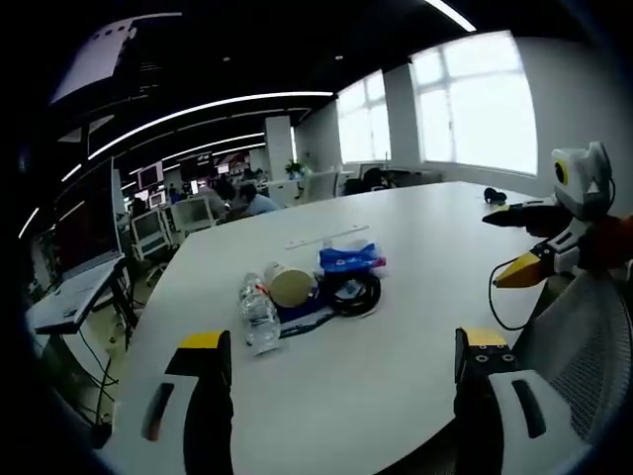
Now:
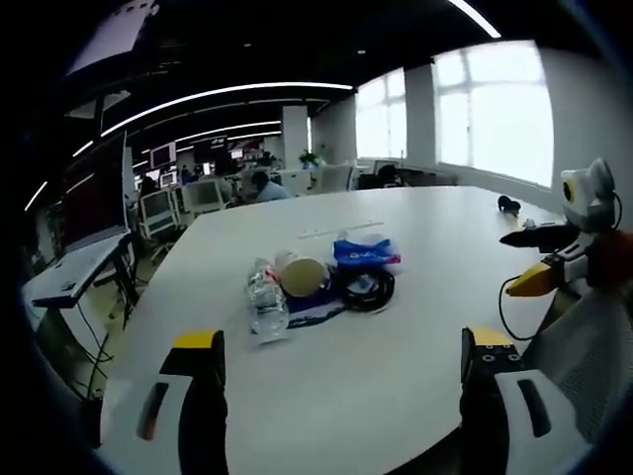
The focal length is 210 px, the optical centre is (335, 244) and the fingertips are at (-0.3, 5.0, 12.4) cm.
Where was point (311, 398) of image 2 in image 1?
[306, 402]
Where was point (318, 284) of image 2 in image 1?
[307, 293]
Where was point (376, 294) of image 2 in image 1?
[363, 298]
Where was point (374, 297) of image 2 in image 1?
[361, 301]
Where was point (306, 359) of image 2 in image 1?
[299, 366]
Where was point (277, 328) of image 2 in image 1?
[270, 339]
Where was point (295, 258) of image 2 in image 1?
[282, 270]
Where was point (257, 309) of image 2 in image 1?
[250, 321]
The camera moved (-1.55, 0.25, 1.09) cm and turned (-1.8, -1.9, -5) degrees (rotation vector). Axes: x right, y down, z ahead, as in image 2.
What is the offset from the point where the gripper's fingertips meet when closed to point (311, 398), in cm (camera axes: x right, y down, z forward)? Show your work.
Same point in image 1: (306, 402)
Lens distortion: too large to triangulate
Estimated depth ≈ 18.5 cm
Right of the camera ≈ -2.7 cm
Down from the camera ≈ 17.0 cm
Offset = (right, down, depth) - fingertips = (-2.7, 17.0, 18.5) - (-0.3, 5.0, 12.4) = (-2.4, 12.0, 6.1) cm
Between the fingers? no
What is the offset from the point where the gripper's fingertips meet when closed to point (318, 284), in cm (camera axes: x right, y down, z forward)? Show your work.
Same point in image 1: (307, 293)
Lens distortion: small
With the camera's turn undone = (307, 293) rotated by (1.8, 1.9, 5) degrees = (310, 284)
Shift in x = 310 - 318 = -8 px, too small to triangulate
Estimated depth ≈ 33.8 cm
Right of the camera ≈ -2.7 cm
Down from the camera ≈ 6.6 cm
Offset = (right, down, depth) - fingertips = (-2.7, 6.6, 33.8) - (-0.3, 5.0, 12.4) = (-2.4, 1.6, 21.4) cm
Between the fingers? no
